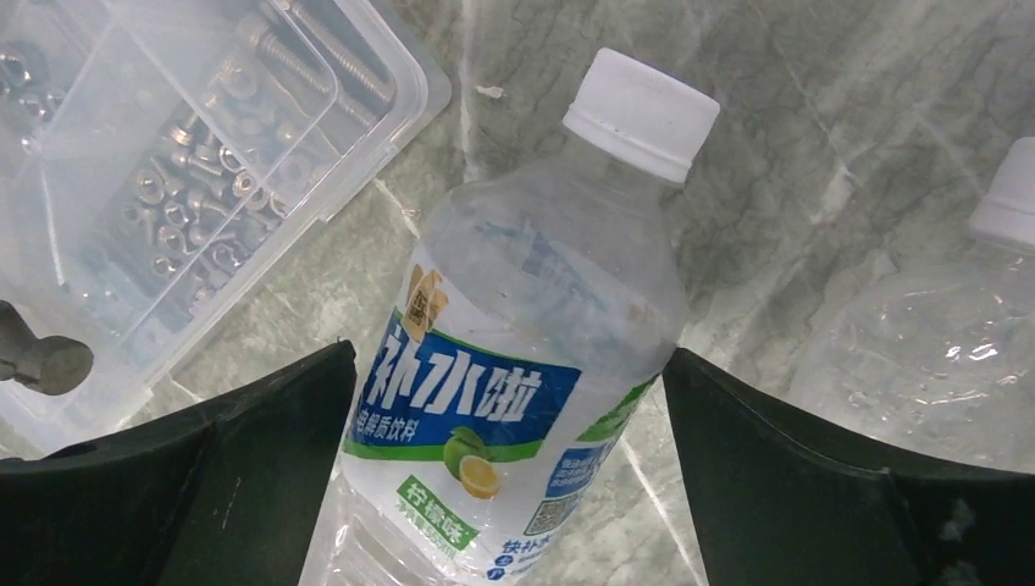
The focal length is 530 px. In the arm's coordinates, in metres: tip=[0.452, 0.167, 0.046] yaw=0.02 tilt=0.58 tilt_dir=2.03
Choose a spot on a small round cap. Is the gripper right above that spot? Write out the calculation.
Small round cap: at (641, 115)
Going straight down, the gripper lands at: (506, 357)
Error right in the picture ≈ 0.032 m
Error up in the picture ≈ 0.065 m
Picture right, in the arm's axes = (cos(yaw), sin(yaw)) = (cos(0.02), sin(0.02)) = (1.000, 0.020)
Picture up, in the arm's axes = (-sin(yaw), cos(yaw)) = (-0.020, 1.000)
Move = error right · picture right + error up · picture up = 0.032 · (1.000, 0.020) + 0.065 · (-0.020, 1.000) = (0.031, 0.066) m
Goal = tip + move = (0.452, 0.167) + (0.031, 0.066) = (0.483, 0.233) m
Length of the move = √(0.031² + 0.066²) = 0.073 m
Lined up (within 0.02 m)? 0.073 ≥ 0.02, so no
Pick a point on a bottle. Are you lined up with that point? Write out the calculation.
Bottle: at (537, 322)
Going straight down, the gripper lands at: (506, 357)
Error right in the picture ≈ 0.015 m
Error up in the picture ≈ 0.023 m
Picture right, in the arm's axes = (cos(yaw), sin(yaw)) = (cos(0.02), sin(0.02)) = (1.000, 0.020)
Picture up, in the arm's axes = (-sin(yaw), cos(yaw)) = (-0.020, 1.000)
Move = error right · picture right + error up · picture up = 0.015 · (1.000, 0.020) + 0.023 · (-0.020, 1.000) = (0.015, 0.023) m
Goal = tip + move = (0.452, 0.167) + (0.015, 0.023) = (0.467, 0.190) m
Length of the move = √(0.015² + 0.023²) = 0.027 m
Lined up (within 0.02 m)? 0.027 ≥ 0.02, so no
